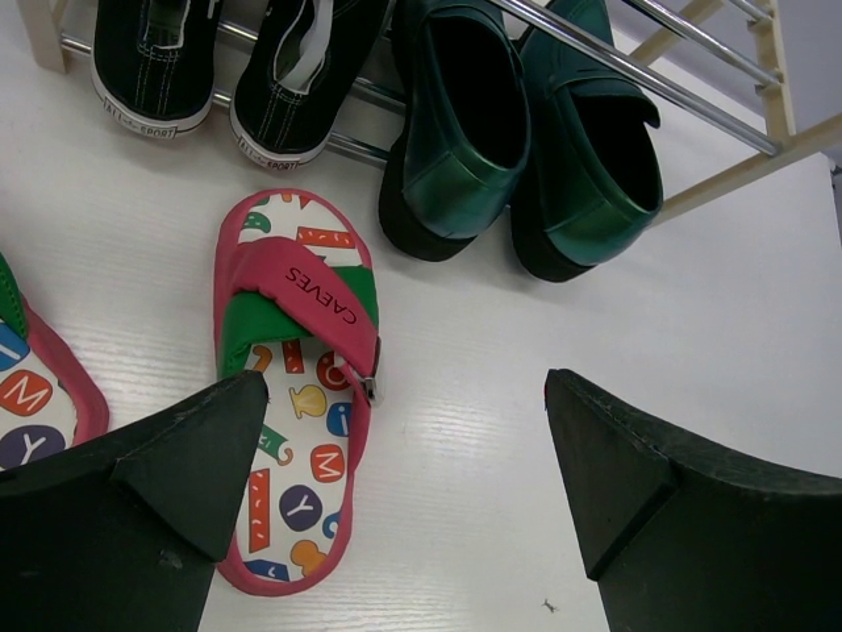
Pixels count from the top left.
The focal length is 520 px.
**If the sneaker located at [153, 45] were pushed straight toward the flip-flop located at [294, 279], which way would it move from the camera's view, right or left?**
right

**A list of the two items meant to run from left to right was accidentally written right to left. Which item heads that mistaken list, the dark green loafer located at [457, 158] or the flip-flop?**
the dark green loafer

**Is the gripper's horizontal pixel coordinate larger or smaller than the sneaker's, when x is measured from the left edge of the camera image?**
larger

